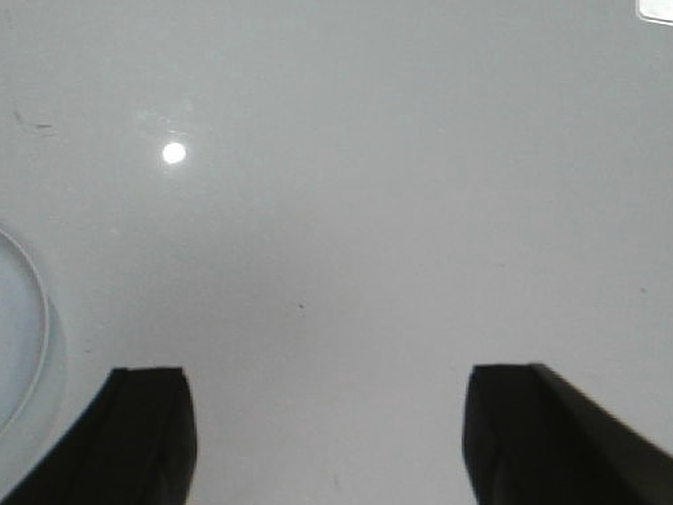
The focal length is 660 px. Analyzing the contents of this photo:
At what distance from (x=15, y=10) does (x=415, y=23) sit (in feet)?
1.051

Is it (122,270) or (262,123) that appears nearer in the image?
(122,270)

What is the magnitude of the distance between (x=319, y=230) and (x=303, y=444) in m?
0.146

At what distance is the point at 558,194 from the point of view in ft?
1.619

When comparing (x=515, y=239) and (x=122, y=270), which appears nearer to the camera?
(x=122, y=270)

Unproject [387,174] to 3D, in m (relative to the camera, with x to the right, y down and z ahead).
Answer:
(0.038, -0.058, 0.489)

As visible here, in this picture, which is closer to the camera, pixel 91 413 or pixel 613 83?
pixel 91 413

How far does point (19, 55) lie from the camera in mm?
501

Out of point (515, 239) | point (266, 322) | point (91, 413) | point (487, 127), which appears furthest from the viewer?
point (487, 127)

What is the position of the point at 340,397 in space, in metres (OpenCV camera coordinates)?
(0.002, 0.094, 0.429)

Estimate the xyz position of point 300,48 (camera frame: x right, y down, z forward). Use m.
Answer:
(-0.029, -0.163, 0.523)

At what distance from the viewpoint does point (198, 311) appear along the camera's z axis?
0.441m

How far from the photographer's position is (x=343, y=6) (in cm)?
54.0

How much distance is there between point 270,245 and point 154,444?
0.373 m

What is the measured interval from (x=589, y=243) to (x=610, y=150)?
0.269 ft

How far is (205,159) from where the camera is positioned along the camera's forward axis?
1.581 ft

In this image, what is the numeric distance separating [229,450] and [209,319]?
0.279 ft

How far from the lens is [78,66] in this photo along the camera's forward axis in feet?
1.646

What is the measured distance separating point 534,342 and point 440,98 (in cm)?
19.9

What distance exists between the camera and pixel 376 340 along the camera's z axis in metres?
0.444

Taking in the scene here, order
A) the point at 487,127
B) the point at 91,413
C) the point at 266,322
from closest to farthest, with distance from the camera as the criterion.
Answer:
the point at 91,413
the point at 266,322
the point at 487,127

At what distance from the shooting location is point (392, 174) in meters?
0.489

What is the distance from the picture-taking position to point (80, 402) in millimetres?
416
